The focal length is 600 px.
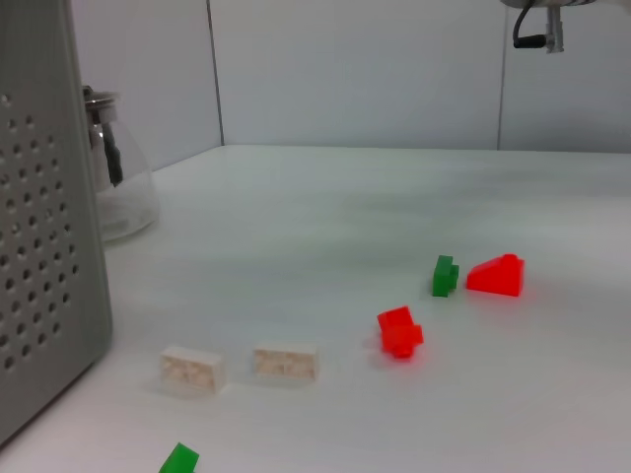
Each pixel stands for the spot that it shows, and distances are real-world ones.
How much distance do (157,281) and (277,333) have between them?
122mm

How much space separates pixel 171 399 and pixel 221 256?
185 millimetres

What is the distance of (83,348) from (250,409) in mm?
88

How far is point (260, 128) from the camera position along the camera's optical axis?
859 millimetres

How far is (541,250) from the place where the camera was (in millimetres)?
439

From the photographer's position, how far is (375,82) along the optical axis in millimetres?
792

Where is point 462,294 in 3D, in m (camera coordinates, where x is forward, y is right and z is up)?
(0.377, 0.096, -0.034)

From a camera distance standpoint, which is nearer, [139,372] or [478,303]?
[139,372]

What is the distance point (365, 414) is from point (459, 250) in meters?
0.211

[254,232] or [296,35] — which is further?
[296,35]

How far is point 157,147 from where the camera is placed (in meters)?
0.739

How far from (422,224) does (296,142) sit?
1.256 feet

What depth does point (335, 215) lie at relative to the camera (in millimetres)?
542

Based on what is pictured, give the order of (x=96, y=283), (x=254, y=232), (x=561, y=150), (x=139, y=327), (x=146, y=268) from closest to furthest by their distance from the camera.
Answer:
(x=96, y=283), (x=139, y=327), (x=146, y=268), (x=254, y=232), (x=561, y=150)

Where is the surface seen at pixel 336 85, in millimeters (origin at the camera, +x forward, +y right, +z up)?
(808, 37, 209)

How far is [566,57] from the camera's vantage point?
28.38 inches

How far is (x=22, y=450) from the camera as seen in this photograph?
25.5 cm

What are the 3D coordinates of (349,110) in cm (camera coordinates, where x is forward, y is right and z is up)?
(81.4, 5.4, 17.6)

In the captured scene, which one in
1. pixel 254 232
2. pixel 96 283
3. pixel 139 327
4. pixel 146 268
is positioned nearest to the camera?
pixel 96 283

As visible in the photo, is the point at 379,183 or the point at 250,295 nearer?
the point at 250,295

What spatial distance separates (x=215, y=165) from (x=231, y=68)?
166 millimetres

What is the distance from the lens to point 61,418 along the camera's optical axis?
27.6 cm

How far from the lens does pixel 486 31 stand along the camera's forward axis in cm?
73.5
